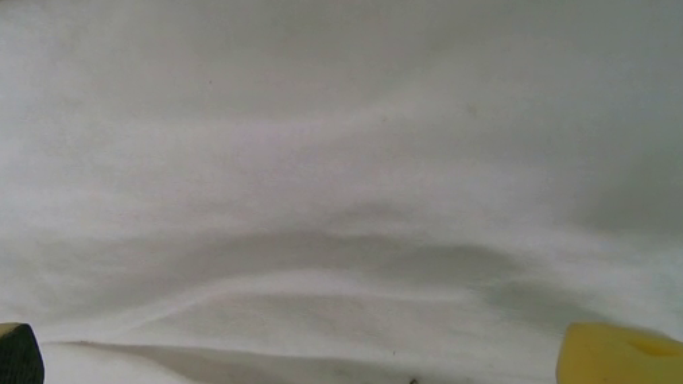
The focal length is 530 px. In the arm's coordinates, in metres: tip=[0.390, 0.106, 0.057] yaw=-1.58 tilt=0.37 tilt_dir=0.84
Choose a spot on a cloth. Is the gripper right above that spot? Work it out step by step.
Cloth: pixel (301, 194)
Going straight down, the gripper lands at: (347, 254)
Gap right in the image ≈ -0.012 m
Gap up in the image ≈ 0.015 m
Image right, in the arm's axes = (cos(yaw), sin(yaw)) = (cos(-1.58), sin(-1.58)) = (-0.009, -1.000)
Image up, in the arm's axes = (-sin(yaw), cos(yaw)) = (1.000, -0.009)
Move = gap right × image right + gap up × image up = -0.012 × (-0.009, -1.000) + 0.015 × (1.000, -0.009) = (0.015, 0.012) m
Target = tip + move = (0.390, 0.106) + (0.015, 0.012) = (0.405, 0.118) m
Distance to move = √(0.015² + 0.012²) = 0.019 m
Lined up (within 0.02 m)? 0.019 < 0.02, so yes
